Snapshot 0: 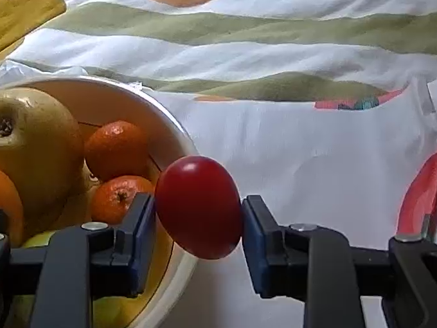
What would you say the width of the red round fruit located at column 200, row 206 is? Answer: About 24 mm, judging by the image.
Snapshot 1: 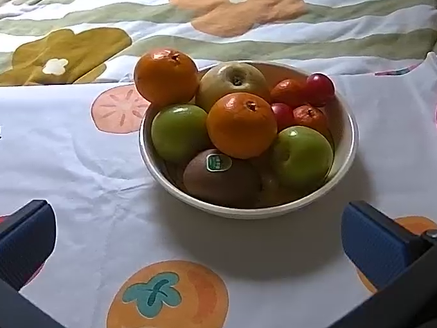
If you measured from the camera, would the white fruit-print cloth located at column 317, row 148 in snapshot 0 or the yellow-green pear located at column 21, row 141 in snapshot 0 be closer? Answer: Closer: the yellow-green pear
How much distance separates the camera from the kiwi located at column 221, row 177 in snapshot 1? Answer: 386 mm or so.
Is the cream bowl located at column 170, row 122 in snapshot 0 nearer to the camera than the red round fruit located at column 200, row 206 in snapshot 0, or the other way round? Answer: It's the red round fruit.
